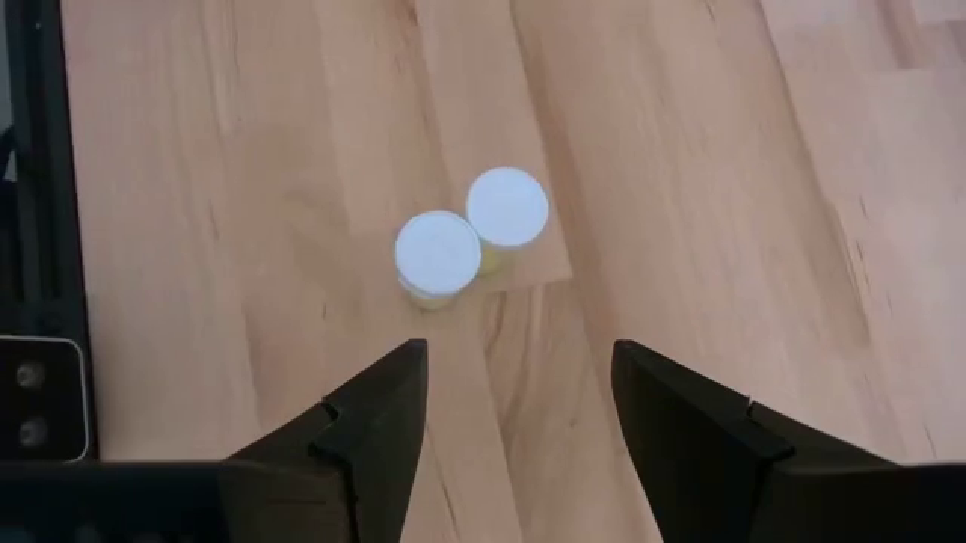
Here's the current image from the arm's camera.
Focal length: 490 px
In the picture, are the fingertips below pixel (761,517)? No.
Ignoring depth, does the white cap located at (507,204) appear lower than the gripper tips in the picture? No.
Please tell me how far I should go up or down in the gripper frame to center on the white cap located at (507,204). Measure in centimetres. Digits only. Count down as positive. -2.2
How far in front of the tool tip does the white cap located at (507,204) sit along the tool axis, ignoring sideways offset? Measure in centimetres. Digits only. 5.8
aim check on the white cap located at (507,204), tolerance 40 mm Yes.
